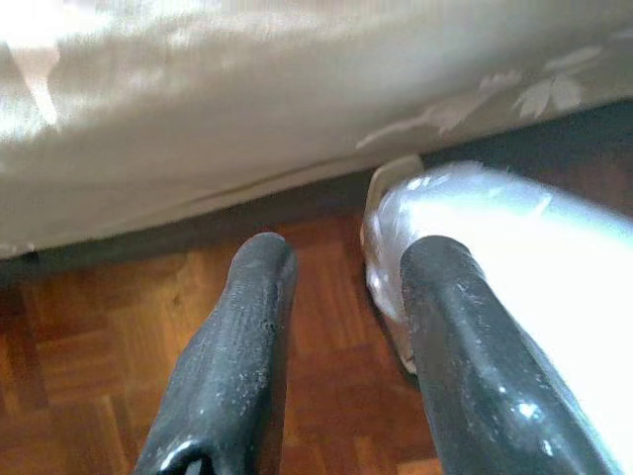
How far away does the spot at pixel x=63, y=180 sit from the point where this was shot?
18.4 centimetres
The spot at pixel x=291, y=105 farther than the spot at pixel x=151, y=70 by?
2.4 centimetres
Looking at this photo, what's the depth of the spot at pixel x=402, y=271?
10.5 centimetres
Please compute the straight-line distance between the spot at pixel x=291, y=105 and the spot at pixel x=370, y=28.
4.5 centimetres
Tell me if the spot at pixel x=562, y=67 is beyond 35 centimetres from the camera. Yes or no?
no
